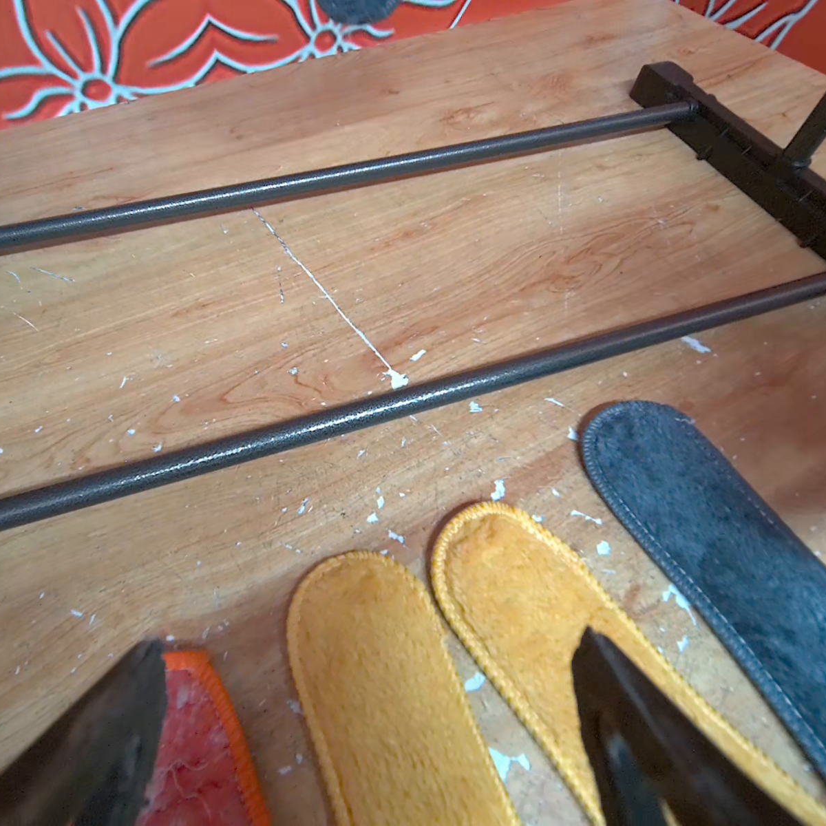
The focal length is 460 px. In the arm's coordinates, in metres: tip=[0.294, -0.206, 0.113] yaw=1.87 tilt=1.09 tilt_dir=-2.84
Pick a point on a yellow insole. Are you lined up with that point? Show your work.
Yellow insole: pixel (397, 741)
Going straight down, the gripper lands at: (352, 703)
Offset right in the picture ≈ 0.017 m
Offset up in the picture ≈ -0.010 m
Picture right, in the arm's axes = (cos(yaw), sin(yaw)) = (cos(1.87), sin(1.87)) = (-0.295, 0.956)
Picture up, in the arm's axes = (-sin(yaw), cos(yaw)) = (-0.956, -0.295)
Move = offset right * picture right + offset up * picture up = 0.017 * (-0.295, 0.956) + (-0.010) * (-0.956, -0.295) = (0.005, 0.019) m
Goal = tip + move = (0.294, -0.206) + (0.005, 0.019) = (0.299, -0.187) m
Distance to move = sqrt(0.005^2 + 0.019^2) = 0.01965 m
Lined up (within 0.02 m)? 0.01965 < 0.02, so yes
